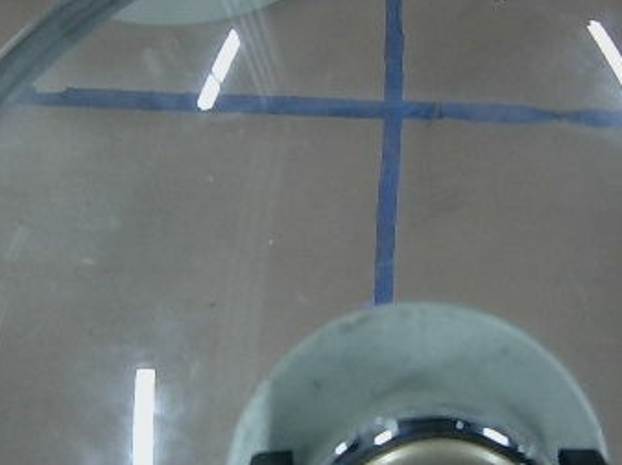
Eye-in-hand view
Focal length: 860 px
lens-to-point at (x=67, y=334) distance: 44 cm
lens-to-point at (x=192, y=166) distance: 45 cm
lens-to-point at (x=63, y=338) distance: 44 cm
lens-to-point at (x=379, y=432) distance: 14 cm
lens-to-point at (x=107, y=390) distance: 44 cm
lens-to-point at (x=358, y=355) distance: 15 cm
